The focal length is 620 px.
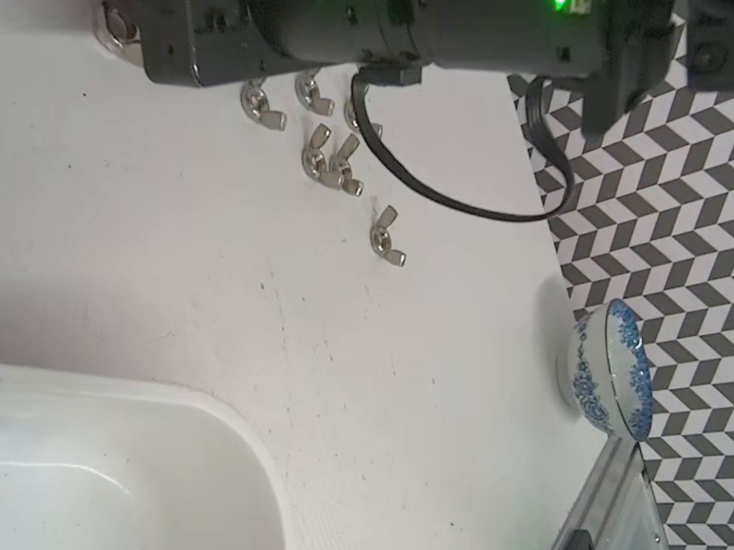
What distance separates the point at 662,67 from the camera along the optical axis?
17.3cm

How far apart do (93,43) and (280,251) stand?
123 millimetres

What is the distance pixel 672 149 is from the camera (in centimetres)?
63.8

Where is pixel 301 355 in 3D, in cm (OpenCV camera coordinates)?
(-3.3, 3.9, 31.2)

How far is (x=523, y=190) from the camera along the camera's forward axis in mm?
589

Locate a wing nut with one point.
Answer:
(116, 27)

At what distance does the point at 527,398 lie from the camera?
0.51 metres

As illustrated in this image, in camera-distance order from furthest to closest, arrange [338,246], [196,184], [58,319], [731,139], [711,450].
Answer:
[711,450]
[731,139]
[338,246]
[196,184]
[58,319]

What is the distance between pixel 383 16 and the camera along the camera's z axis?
0.577 feet

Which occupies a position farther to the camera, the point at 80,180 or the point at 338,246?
the point at 338,246

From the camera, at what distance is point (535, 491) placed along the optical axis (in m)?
0.49

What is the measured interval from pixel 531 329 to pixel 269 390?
31.5cm

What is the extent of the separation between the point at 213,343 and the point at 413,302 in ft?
0.56

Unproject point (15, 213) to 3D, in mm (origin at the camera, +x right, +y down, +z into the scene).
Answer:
(-123, -20, 206)

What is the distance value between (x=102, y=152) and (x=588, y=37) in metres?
0.18

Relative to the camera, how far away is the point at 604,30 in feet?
0.51

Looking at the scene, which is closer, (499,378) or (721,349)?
(499,378)

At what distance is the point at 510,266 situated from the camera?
1.756 ft
